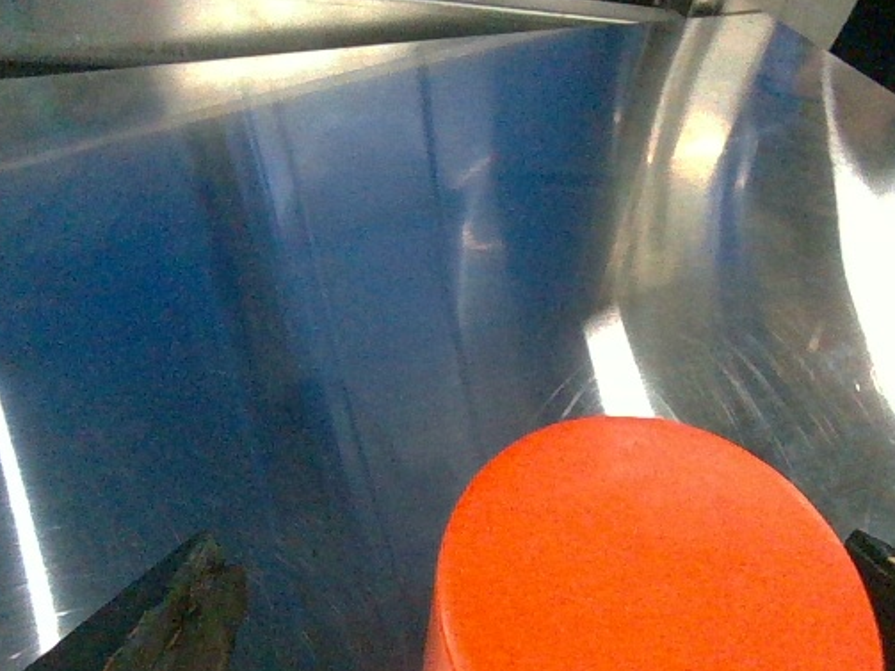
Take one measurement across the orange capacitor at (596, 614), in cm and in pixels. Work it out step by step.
True size ≈ 4.6 cm
Edge pixels: (431, 614), (872, 614)
Apparent size = 872 - 431 = 441 px
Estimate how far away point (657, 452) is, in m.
0.08
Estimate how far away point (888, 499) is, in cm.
19.5
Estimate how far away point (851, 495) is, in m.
0.19
